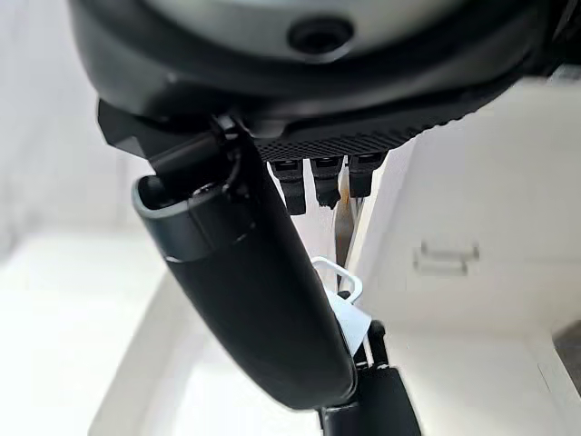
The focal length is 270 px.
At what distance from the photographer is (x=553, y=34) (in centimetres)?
6.5

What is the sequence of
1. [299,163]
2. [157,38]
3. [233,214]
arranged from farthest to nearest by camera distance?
[299,163] > [233,214] > [157,38]

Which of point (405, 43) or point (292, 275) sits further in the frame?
point (292, 275)

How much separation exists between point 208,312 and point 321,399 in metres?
0.06

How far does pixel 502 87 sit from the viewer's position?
0.06 metres

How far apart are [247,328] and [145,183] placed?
47mm

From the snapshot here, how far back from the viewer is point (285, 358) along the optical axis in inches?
3.33

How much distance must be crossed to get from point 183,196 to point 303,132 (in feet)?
0.10

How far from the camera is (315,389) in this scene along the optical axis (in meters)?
0.09

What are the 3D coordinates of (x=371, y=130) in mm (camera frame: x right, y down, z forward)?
(20, -23, 65)

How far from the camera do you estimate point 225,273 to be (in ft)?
0.23

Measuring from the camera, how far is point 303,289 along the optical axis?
0.08 m

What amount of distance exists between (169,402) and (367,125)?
3.983 ft

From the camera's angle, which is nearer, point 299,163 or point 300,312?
point 300,312

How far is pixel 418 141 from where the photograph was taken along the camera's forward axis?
465 mm

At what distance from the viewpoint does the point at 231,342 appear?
82 millimetres

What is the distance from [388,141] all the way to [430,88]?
0.101ft

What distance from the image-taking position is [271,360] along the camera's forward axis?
85 mm

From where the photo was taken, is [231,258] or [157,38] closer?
[157,38]

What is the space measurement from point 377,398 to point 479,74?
24.6 centimetres

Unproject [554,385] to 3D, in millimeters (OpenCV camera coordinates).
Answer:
(762, 459, 767)

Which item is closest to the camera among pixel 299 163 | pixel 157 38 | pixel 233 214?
pixel 157 38

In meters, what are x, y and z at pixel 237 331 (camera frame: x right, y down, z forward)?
(-0.015, 0.030, 0.079)
